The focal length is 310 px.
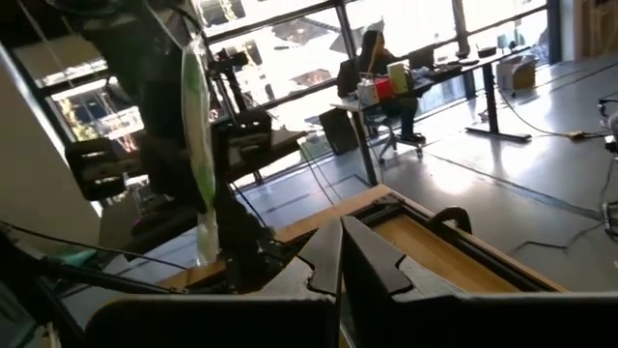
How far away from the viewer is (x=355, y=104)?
7.951ft

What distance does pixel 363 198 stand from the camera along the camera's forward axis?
0.837 m

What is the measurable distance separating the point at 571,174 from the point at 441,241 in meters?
2.087

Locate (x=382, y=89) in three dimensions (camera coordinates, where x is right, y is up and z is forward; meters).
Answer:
(0.485, 0.603, 2.239)

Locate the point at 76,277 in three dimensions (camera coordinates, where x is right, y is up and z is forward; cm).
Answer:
(-43.0, -18.8, 55.6)

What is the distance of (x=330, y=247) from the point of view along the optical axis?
79mm

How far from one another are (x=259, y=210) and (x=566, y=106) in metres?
3.185

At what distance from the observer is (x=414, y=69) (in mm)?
2616

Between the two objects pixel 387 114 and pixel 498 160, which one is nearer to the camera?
pixel 498 160

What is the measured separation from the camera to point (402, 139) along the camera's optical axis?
3.289 meters

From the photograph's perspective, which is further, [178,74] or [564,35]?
[564,35]

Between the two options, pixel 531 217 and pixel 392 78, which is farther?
pixel 392 78

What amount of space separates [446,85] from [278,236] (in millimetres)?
3783

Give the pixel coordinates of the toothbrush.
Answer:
(197, 145)

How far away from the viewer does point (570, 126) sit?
2.644m

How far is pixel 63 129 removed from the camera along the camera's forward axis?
9.957ft

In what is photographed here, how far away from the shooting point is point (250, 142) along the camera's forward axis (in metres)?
0.340

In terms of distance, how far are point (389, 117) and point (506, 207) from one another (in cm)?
157.6
